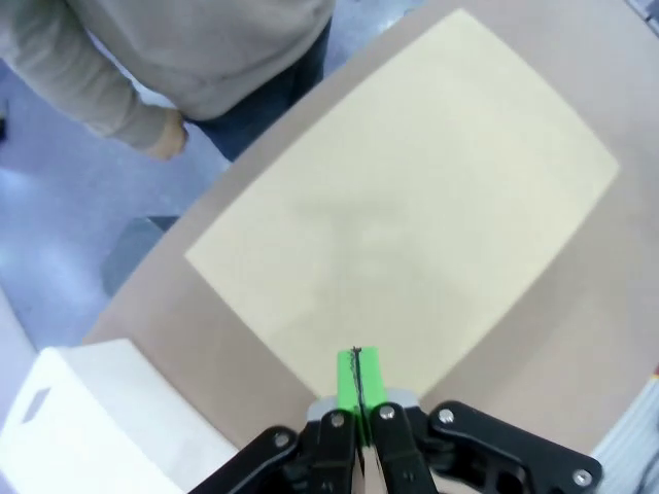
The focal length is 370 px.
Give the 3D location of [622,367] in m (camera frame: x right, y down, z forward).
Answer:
(0.393, 0.155, 0.375)

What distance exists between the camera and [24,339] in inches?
59.82

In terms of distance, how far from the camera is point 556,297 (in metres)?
0.38

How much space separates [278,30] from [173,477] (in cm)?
51.7

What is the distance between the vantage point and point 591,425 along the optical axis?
376 mm

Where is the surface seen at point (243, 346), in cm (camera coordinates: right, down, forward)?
(-9.7, 10.6, 40.6)

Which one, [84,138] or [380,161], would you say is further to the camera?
[84,138]

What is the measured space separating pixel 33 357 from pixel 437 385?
2.09 metres

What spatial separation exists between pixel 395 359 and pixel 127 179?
1.53 m

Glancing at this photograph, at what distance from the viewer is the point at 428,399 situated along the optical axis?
391 millimetres

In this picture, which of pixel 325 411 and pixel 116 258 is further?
pixel 116 258

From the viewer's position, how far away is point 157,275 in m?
0.41

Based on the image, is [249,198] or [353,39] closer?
[249,198]

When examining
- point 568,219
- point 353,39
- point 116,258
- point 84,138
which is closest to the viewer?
point 568,219

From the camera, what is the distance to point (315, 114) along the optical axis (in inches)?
16.00

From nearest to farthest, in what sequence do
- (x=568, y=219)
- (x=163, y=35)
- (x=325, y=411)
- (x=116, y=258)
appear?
(x=325, y=411) → (x=568, y=219) → (x=163, y=35) → (x=116, y=258)

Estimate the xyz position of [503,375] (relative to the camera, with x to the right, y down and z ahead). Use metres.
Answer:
(0.201, 0.142, 0.386)

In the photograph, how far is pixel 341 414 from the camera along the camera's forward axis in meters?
0.11

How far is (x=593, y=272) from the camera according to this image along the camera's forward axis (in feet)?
1.25

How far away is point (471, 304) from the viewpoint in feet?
0.90

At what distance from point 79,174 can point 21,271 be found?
652 mm

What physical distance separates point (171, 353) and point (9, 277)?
6.234ft

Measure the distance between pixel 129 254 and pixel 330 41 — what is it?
108.6 cm
